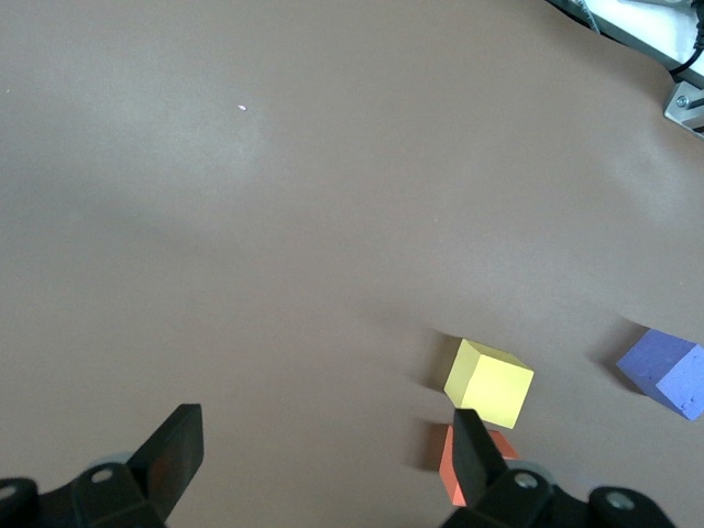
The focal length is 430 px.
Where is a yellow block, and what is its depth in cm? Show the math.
Location: (487, 380)
Edge pixels: (451, 369), (525, 397)
Size in the image = √((525 - 451)² + (397 - 369)²) = 79 px
True size ≈ 7.9 cm
Distance = focal length · true size / size in the image = 430 · 7.9 / 79 = 43.0 cm
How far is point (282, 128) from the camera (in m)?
0.444
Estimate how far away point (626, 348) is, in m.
0.490
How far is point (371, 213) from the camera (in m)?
0.458
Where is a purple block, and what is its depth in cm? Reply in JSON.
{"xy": [663, 363], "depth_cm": 44.2}
